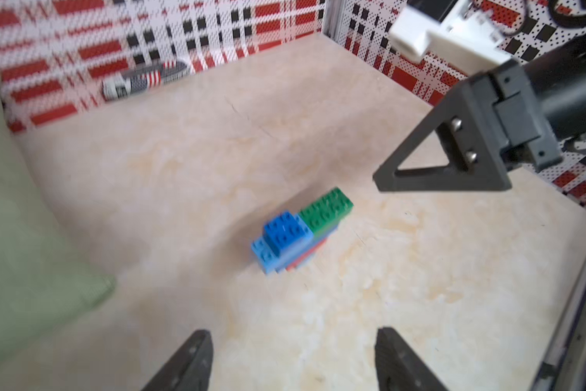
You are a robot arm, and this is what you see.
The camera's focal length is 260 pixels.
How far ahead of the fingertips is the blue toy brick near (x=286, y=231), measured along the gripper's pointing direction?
0.157 m
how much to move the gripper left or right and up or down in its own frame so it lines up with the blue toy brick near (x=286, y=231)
Left 0.005 m, then down 0.063 m
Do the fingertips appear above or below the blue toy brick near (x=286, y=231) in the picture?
Below
